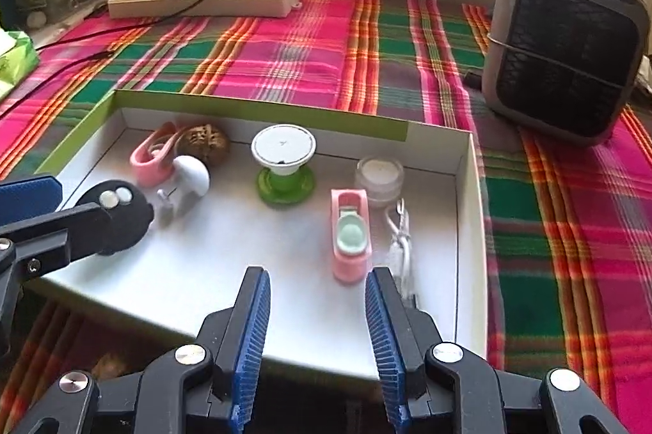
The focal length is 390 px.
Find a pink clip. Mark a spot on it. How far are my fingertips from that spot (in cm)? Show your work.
Where the fingertips would meet: pixel (317, 287), depth ≈ 12.9 cm
Pink clip: pixel (350, 217), depth ≈ 18.4 cm
Forward = object depth - fingertip depth = 18.4 - 12.9 = 5.5 cm
Right of the fingertips ≈ 1.6 cm
Down from the fingertips ≈ -1.9 cm
Total distance = √(forward² + right² + down²) = √(5.5² + 1.6² + (-1.9)²) = 6.0 cm
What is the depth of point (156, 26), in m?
0.421
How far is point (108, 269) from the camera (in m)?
0.186
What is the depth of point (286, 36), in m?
0.379
